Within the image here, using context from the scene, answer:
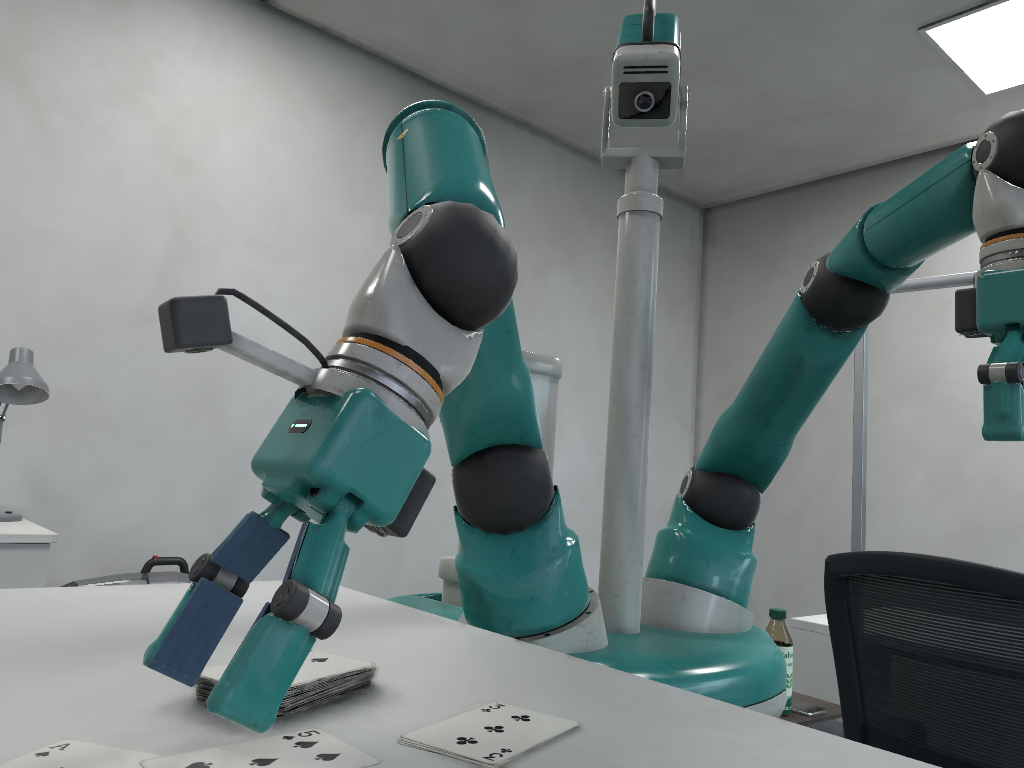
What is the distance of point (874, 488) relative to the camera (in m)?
3.59

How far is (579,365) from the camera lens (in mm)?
3801

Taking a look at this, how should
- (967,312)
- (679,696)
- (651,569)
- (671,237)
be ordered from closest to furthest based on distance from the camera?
(679,696) < (967,312) < (651,569) < (671,237)

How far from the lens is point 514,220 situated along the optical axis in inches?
140.40

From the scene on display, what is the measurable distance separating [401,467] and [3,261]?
7.864 ft

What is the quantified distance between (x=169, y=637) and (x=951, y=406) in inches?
144.53

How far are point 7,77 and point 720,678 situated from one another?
8.359ft

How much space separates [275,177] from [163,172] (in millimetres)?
390

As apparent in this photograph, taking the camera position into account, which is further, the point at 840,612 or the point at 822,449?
the point at 822,449

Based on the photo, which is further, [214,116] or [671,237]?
[671,237]

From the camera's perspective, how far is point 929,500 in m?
3.41

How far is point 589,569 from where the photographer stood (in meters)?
3.78

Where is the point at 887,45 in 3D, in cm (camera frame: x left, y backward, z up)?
(-135.3, -281.0, 121.9)

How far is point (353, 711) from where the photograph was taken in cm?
42.6

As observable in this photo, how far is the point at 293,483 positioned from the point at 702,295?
4325 mm

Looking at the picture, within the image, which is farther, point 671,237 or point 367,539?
point 671,237

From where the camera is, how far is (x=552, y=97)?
3361mm

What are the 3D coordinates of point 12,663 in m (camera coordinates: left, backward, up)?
(0.302, -0.472, -0.169)

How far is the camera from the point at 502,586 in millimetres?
777

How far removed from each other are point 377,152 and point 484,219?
2.86 metres

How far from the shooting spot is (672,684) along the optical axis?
2.491ft

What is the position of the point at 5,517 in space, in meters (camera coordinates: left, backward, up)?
(1.337, -2.060, -0.352)

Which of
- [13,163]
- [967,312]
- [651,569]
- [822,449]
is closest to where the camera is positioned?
[967,312]
